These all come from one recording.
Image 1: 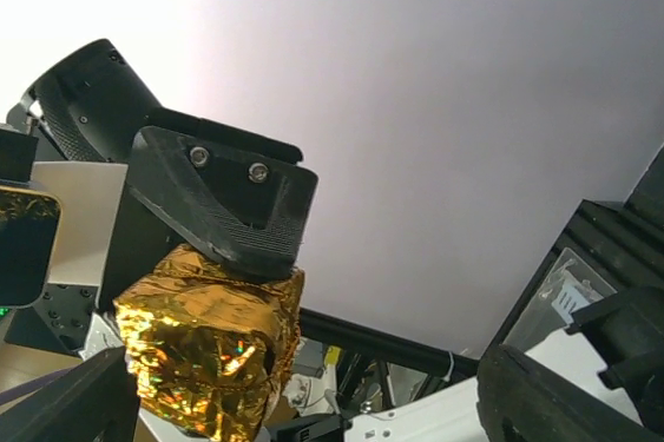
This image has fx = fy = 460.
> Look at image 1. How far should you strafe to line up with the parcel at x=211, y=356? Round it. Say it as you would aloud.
Left: two centimetres.
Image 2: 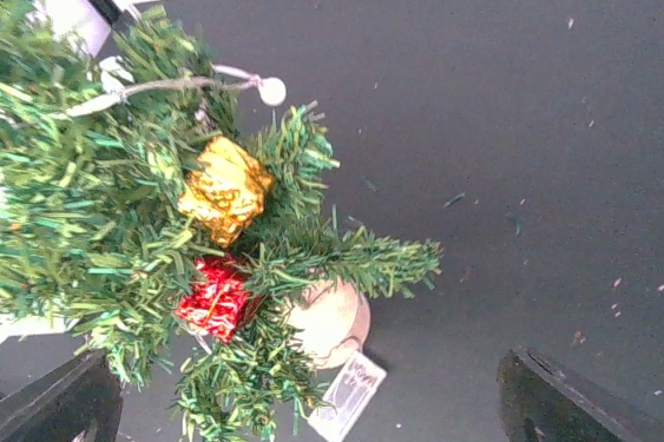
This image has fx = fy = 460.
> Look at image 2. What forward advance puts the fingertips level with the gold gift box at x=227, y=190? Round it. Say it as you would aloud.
Eleven centimetres.
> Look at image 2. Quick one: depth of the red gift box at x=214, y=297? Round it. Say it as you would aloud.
Twenty-three centimetres.
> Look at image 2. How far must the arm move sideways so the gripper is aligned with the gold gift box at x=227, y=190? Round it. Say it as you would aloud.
Left: three centimetres.
